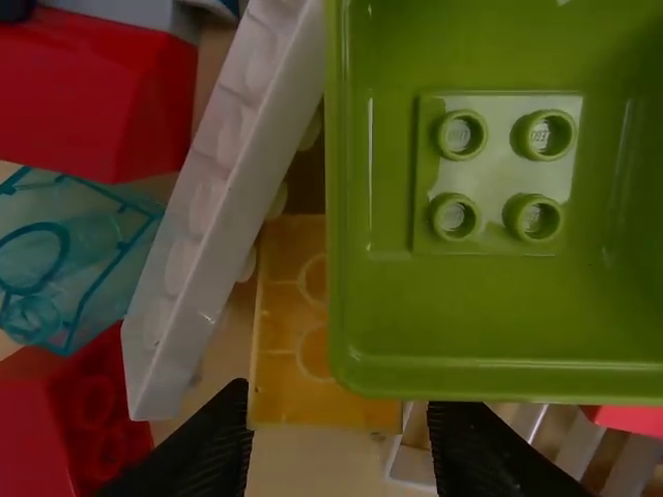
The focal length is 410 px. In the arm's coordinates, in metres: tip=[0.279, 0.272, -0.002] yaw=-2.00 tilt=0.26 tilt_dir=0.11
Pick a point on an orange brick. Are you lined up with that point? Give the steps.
Orange brick: at (285, 357)
Going straight down, the gripper lands at: (342, 399)
Error right in the picture ≈ -0.011 m
Error up in the picture ≈ 0.015 m
Picture right, in the arm's axes = (cos(yaw), sin(yaw)) = (cos(-2.00), sin(-2.00)) = (-0.416, -0.909)
Picture up, in the arm's axes = (-sin(yaw), cos(yaw)) = (0.909, -0.416)
Move = error right × picture right + error up × picture up = -0.011 × (-0.416, -0.909) + 0.015 × (0.909, -0.416) = (0.018, 0.004) m
Target = tip + move = (0.279, 0.272) + (0.018, 0.004) = (0.297, 0.276) m
Length of the move = √(0.018² + 0.004²) = 0.018 m
Lined up (within 0.02 m)? 0.018 < 0.02, so yes
